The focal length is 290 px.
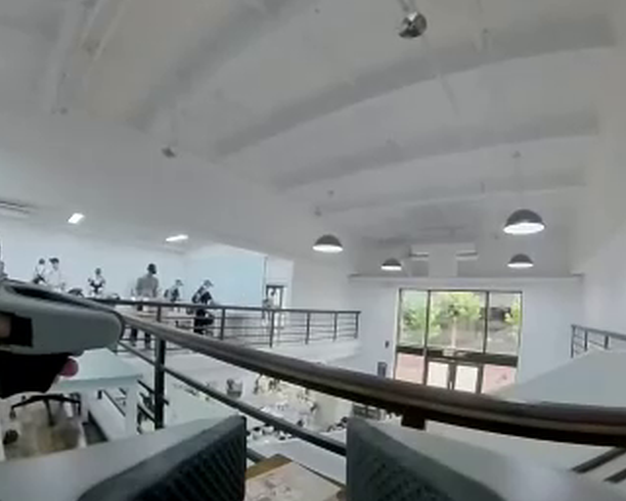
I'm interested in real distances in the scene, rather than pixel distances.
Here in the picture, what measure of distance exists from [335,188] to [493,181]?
10.152 feet

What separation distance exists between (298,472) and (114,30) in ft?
12.07

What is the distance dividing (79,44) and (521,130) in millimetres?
5586

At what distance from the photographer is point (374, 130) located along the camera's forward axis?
14.516ft

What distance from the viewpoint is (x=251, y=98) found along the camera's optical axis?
3827 millimetres

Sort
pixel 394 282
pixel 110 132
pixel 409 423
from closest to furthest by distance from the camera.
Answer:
pixel 409 423
pixel 110 132
pixel 394 282

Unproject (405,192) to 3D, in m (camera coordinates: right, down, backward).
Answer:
(1.920, -1.204, -6.001)

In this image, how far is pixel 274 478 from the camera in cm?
59.9

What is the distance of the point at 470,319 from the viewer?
6.55m

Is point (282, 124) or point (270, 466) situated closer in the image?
point (270, 466)

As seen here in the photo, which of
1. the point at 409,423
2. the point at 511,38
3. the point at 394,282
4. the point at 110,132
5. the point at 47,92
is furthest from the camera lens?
the point at 394,282

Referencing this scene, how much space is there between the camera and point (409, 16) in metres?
1.60

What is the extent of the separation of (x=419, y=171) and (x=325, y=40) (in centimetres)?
310.2

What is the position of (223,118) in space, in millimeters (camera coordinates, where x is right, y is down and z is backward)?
(-1344, -2058, -4281)

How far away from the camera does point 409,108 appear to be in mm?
3807

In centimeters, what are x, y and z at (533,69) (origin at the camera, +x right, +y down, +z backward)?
(245.6, -204.8, -266.0)

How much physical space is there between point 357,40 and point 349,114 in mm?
1318

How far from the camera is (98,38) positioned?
2176 millimetres

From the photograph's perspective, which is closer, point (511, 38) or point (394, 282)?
point (511, 38)

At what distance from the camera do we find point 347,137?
471.1 centimetres

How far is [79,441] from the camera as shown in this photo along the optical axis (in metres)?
1.64

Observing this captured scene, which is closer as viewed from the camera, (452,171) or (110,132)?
(110,132)

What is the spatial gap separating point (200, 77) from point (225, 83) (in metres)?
0.43
